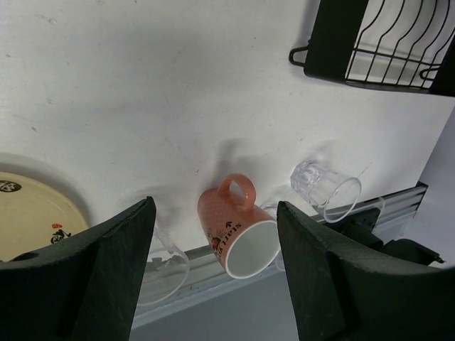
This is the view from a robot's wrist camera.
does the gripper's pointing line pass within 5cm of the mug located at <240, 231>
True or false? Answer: False
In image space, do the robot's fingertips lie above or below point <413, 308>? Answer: Above
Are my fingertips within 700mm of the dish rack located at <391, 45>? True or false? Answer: True
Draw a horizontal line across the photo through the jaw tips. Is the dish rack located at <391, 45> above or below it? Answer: Above
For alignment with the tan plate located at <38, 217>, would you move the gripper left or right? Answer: Left
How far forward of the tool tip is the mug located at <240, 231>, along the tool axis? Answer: 1.4in
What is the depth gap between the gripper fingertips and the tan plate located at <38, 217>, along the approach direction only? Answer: 1.4in
